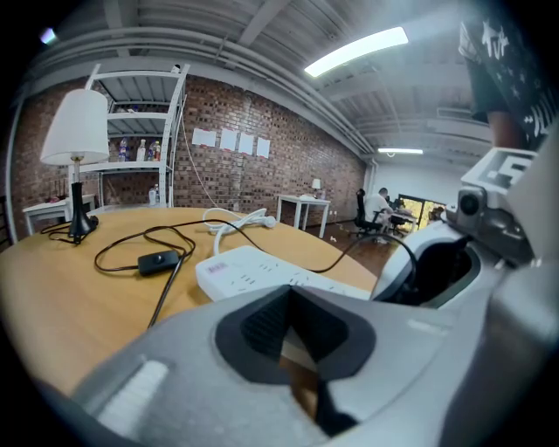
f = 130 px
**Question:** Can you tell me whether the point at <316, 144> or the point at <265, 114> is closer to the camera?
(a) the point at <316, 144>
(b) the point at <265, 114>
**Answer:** b

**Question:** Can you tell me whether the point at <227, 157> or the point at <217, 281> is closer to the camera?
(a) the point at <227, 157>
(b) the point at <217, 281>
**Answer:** b

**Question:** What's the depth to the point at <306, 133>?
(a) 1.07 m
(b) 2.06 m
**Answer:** b

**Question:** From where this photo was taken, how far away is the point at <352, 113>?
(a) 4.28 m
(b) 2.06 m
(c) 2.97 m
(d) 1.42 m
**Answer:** b

